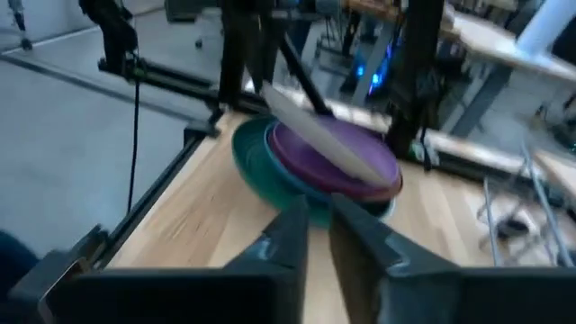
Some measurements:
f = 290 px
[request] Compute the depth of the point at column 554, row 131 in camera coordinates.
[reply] The camera sees the point at column 554, row 131 at a depth of 3.22m.
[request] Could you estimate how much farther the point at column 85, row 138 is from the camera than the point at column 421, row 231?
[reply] Behind the point at column 421, row 231, at a greater camera distance, sits the point at column 85, row 138, by 1.00m.
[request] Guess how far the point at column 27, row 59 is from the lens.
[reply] In camera coordinates, the point at column 27, row 59 has a depth of 1.89m.
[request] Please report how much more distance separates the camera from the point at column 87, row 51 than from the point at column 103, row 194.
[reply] In this image, the point at column 87, row 51 is behind the point at column 103, row 194 by roughly 0.97m.
